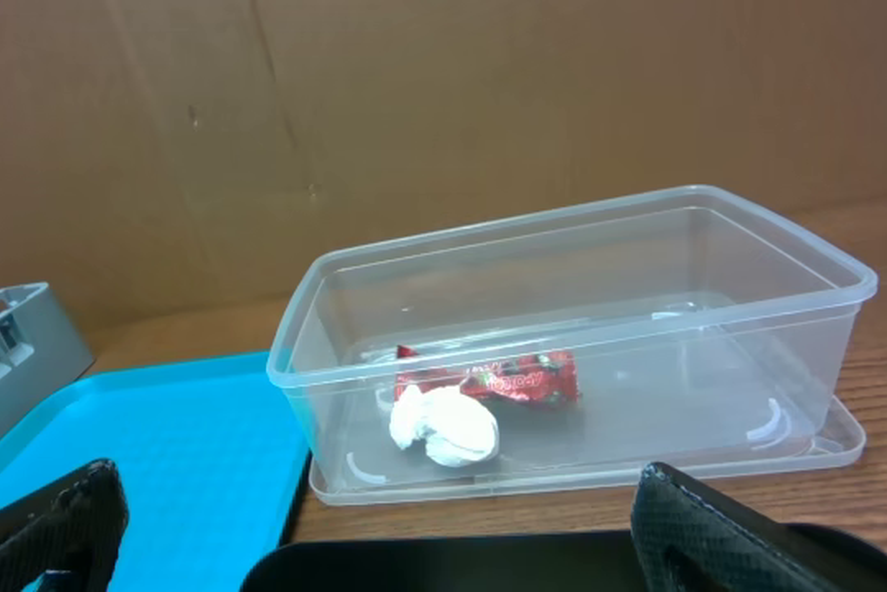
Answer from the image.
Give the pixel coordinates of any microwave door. not visible
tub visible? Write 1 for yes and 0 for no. 1
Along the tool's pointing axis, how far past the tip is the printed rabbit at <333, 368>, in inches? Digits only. printed rabbit not found
